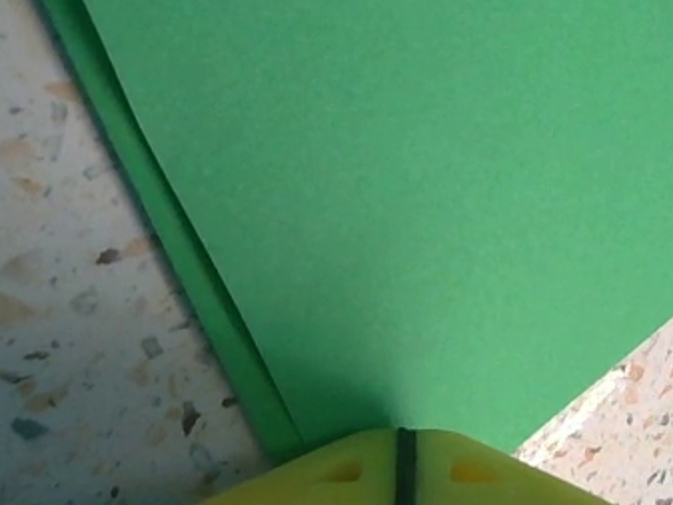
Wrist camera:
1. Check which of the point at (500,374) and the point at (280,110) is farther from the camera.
point at (500,374)
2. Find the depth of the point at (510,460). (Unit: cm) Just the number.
8
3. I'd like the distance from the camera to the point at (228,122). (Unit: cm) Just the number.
8
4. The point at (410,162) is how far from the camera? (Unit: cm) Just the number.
9
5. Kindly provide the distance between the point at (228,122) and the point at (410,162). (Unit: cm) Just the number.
2
